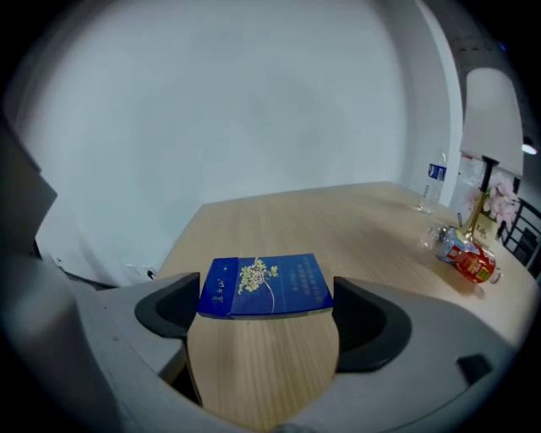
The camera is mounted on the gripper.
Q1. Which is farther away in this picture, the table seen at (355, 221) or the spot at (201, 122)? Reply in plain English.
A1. Of the table seen at (355, 221) and the spot at (201, 122), the one sitting further away is the spot at (201, 122).

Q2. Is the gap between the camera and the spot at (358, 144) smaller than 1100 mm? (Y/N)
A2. Y.

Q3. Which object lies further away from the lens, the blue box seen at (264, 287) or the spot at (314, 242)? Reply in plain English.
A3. When the blue box seen at (264, 287) and the spot at (314, 242) are compared by camera distance, the farther is the spot at (314, 242).

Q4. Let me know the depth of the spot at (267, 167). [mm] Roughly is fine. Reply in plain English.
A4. The camera depth at the spot at (267, 167) is 462 mm.

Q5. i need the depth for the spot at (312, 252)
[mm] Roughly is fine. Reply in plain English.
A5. The distance from the camera to the spot at (312, 252) is 215 mm.

